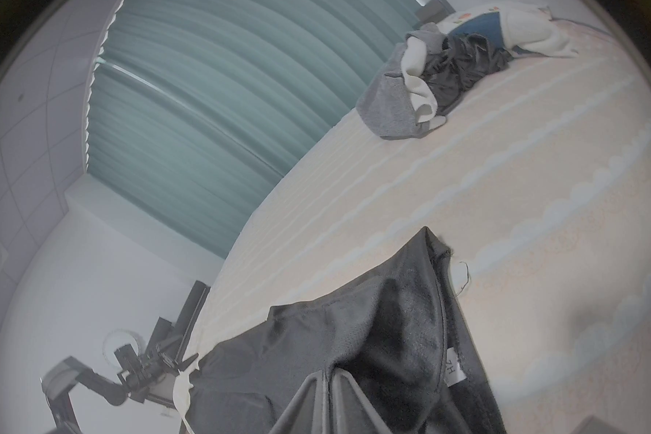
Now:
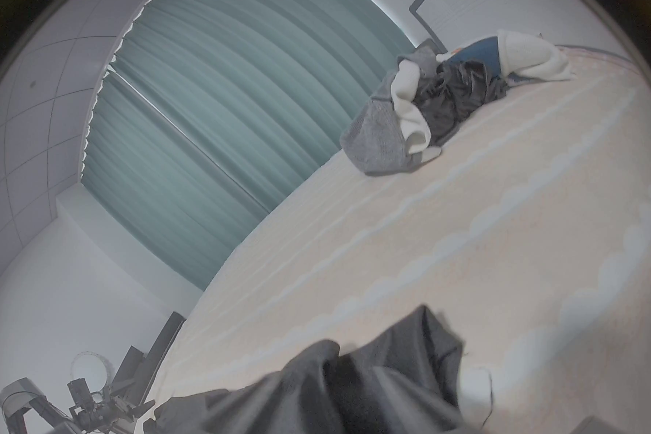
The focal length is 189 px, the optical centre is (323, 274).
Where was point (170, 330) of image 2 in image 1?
[194, 298]
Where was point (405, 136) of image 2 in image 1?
[415, 108]
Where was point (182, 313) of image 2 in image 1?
[205, 280]
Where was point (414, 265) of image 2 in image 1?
[421, 208]
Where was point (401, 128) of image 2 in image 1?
[411, 101]
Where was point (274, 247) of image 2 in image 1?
[299, 205]
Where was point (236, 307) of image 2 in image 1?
[271, 259]
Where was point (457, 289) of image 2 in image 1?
[449, 220]
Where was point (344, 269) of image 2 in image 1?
[370, 215]
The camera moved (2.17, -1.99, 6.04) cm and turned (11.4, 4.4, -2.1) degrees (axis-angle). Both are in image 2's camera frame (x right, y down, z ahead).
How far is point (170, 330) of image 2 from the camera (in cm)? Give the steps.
In image 1: (194, 298)
Lens distortion: too large to triangulate
Depth: about 180.0 cm
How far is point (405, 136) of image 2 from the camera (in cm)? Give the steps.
In image 1: (415, 108)
Lens distortion: too large to triangulate
Depth: about 17.8 cm
